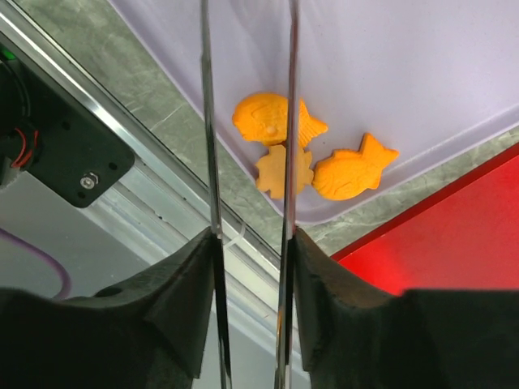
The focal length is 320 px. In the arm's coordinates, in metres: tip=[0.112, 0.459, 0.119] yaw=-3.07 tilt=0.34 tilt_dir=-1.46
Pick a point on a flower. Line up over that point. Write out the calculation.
Flower: pixel (280, 173)
Where the gripper would land: (260, 157)
Gap right in the image ~ 0.013 m
Gap up in the image ~ -0.012 m
Image right, in the arm's axes = (cos(yaw), sin(yaw)) = (cos(-3.07), sin(-3.07)) = (-0.997, -0.072)
Image up, in the arm's axes = (-sin(yaw), cos(yaw)) = (0.072, -0.997)
Move = gap right * image right + gap up * image up = 0.013 * (-0.997, -0.072) + (-0.012) * (0.072, -0.997) = (-0.014, 0.011) m
Goal = tip + move = (0.112, 0.459) + (-0.014, 0.011) = (0.098, 0.470) m
Distance to move = sqrt((-0.014)**2 + 0.011**2) = 0.018 m
Lined up already (within 0.02 m)? 0.018 < 0.02, so yes
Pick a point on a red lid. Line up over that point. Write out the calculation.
Red lid: pixel (463, 235)
Where the gripper would land: (260, 157)
Gap right in the image ~ 0.176 m
Gap up in the image ~ -0.083 m
Image right, in the arm's axes = (cos(yaw), sin(yaw)) = (cos(-3.07), sin(-3.07)) = (-0.997, -0.072)
Image up, in the arm's axes = (-sin(yaw), cos(yaw)) = (0.072, -0.997)
Move = gap right * image right + gap up * image up = 0.176 * (-0.997, -0.072) + (-0.083) * (0.072, -0.997) = (-0.181, 0.070) m
Goal = tip + move = (0.112, 0.459) + (-0.181, 0.070) = (-0.069, 0.529) m
Distance to move = sqrt((-0.181)**2 + 0.070**2) = 0.194 m
Lined up already (within 0.02 m)? 0.194 >= 0.02, so no
